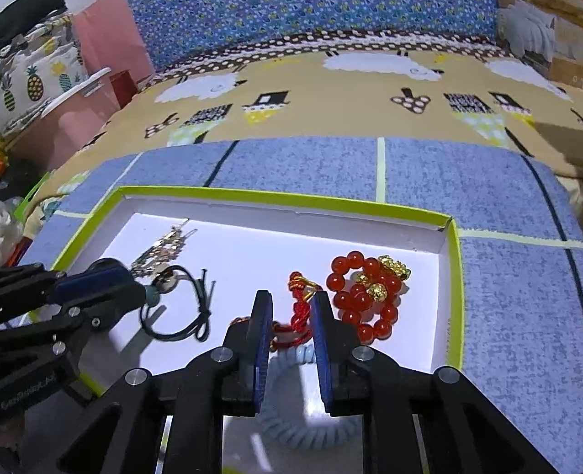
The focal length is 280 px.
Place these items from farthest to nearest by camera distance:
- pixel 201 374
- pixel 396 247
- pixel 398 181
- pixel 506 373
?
pixel 398 181 > pixel 396 247 > pixel 506 373 > pixel 201 374

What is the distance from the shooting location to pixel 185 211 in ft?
0.721

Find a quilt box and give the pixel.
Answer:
(546,18)

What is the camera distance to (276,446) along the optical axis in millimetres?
107

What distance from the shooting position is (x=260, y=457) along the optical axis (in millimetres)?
104

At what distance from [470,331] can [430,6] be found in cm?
128.7

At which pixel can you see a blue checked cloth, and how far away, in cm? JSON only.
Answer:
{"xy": [520, 289], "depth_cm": 13.0}

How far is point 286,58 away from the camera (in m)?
0.805

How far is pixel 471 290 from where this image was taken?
5.50 inches

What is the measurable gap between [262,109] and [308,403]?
1.750ft

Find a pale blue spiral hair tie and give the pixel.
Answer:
(304, 430)

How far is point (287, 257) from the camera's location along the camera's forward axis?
7.16 inches

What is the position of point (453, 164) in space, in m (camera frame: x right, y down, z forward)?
(0.142, -0.062, 0.212)

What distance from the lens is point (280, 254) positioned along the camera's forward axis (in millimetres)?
185

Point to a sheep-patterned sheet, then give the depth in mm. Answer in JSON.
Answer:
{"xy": [337, 97], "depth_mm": 518}

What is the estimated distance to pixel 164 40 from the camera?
103.0 centimetres

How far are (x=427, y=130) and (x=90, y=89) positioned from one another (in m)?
1.125

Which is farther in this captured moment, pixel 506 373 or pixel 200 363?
pixel 506 373

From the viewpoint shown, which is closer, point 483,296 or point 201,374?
point 201,374

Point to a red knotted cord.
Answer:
[299, 311]

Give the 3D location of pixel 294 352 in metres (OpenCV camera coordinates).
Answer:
(0.001, 0.058, 0.134)

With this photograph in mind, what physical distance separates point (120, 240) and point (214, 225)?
104 millimetres
